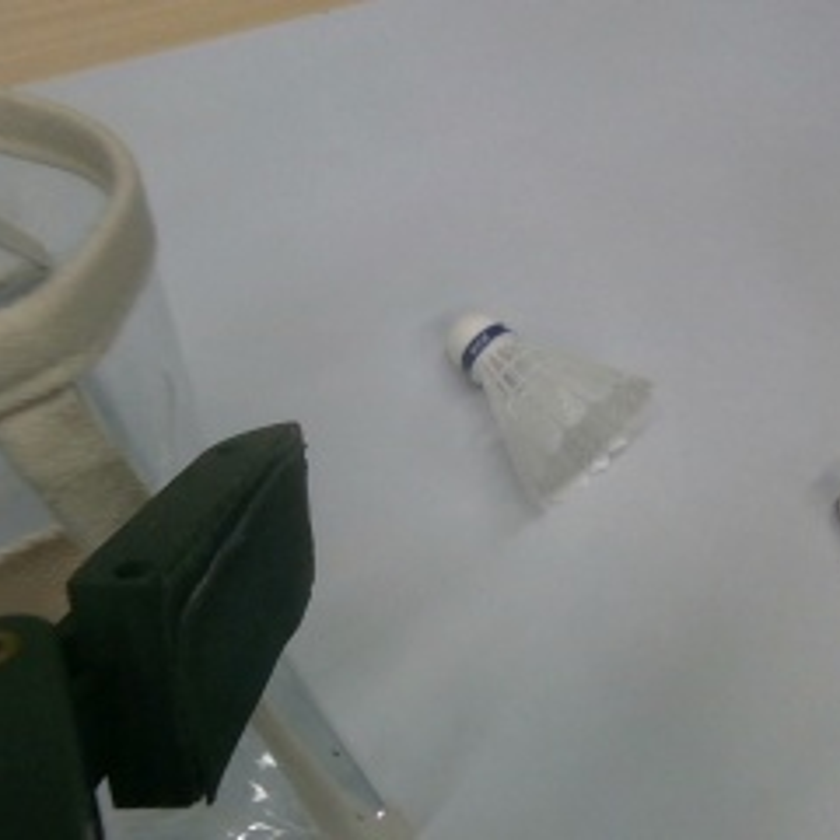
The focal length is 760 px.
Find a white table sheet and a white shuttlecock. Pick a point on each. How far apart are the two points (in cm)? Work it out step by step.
White table sheet: pixel (729, 187), depth ≈ 40.9 cm
White shuttlecock: pixel (568, 404), depth ≈ 26.6 cm
Difference in the image plane ≈ 15.5 cm
Depth difference = 40.9 - 26.6 = 14.3 cm
Total distance = √(difference in the image plane² + depth difference²) = √(15.5² + 14.3²) = 21.1 cm
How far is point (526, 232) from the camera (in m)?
0.358
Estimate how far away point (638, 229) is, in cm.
37.9
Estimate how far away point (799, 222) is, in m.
0.413
